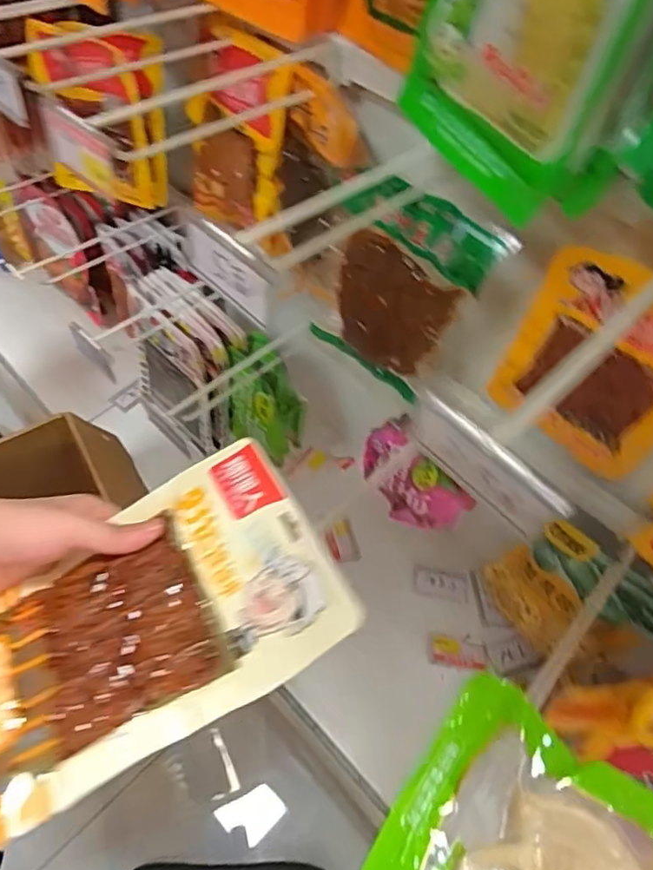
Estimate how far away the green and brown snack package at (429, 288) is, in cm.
54.4
